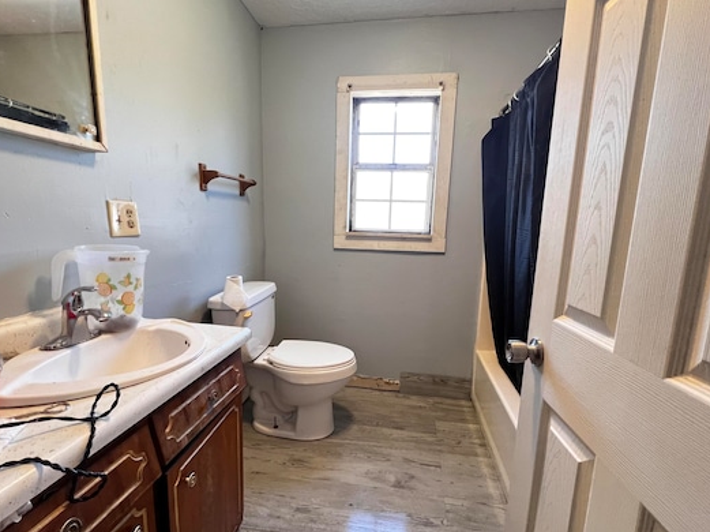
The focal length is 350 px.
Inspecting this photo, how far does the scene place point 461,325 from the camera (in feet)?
7.47

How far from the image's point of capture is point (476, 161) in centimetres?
216

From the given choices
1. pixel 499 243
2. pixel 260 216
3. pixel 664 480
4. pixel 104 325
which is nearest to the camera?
pixel 664 480

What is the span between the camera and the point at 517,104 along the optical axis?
163 cm

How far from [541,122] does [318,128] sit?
1.34m

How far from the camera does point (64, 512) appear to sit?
1.73 ft

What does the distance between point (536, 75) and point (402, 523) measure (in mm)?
1778

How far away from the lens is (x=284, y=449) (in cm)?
174

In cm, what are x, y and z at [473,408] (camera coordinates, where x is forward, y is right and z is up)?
(217, 74, -90)

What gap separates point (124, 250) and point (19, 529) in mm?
739

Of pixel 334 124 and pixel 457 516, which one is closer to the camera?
pixel 457 516

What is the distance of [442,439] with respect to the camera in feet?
6.05

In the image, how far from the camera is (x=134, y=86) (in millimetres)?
1254

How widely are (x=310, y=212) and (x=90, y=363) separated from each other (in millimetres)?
1605

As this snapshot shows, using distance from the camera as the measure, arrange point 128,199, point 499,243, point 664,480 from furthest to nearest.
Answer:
point 499,243
point 128,199
point 664,480

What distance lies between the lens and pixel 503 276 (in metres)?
1.87

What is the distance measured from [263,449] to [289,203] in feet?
4.80

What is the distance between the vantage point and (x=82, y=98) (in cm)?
104

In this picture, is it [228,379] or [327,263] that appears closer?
[228,379]

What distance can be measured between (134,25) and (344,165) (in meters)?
1.24

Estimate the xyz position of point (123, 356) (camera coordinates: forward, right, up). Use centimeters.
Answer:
(99, -65, -26)

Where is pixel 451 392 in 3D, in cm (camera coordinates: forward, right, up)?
(230, 64, -84)

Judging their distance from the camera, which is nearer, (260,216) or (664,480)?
(664,480)
